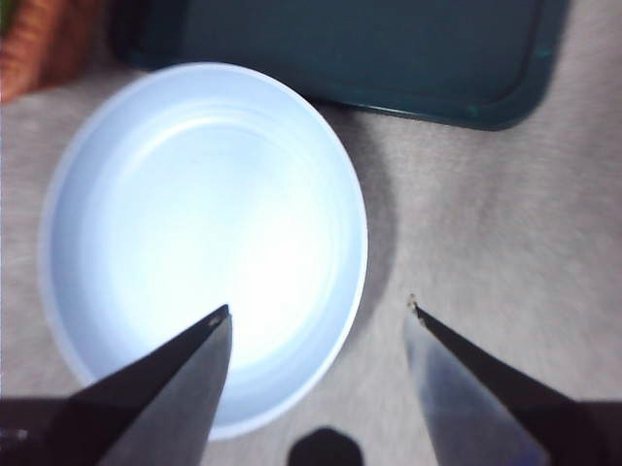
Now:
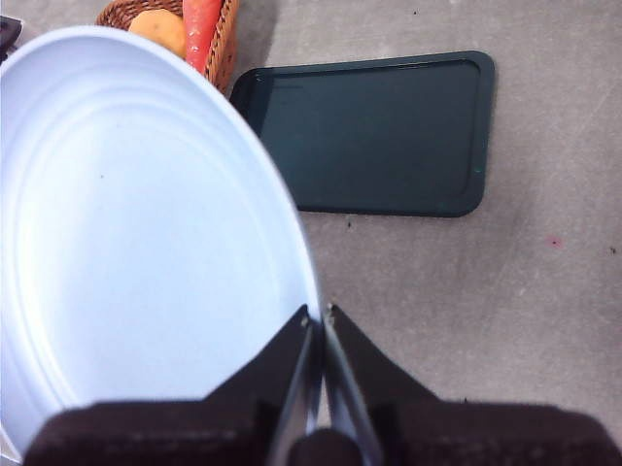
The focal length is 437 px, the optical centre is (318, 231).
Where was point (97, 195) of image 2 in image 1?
out of view
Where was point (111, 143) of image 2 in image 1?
out of view
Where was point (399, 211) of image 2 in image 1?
[404, 110]
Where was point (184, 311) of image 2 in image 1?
out of view
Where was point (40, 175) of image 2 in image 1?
out of view
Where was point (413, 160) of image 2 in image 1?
[438, 20]
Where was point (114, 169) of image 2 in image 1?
out of view
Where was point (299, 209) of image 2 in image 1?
hidden
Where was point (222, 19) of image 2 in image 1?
out of view
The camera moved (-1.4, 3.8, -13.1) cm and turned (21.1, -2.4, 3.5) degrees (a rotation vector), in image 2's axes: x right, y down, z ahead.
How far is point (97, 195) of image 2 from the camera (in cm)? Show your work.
In image 1: out of view, so can't triangulate
Estimated depth: about 17.7 cm
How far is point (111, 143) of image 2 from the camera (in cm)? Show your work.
In image 1: out of view, so can't triangulate
Estimated depth: about 16.8 cm
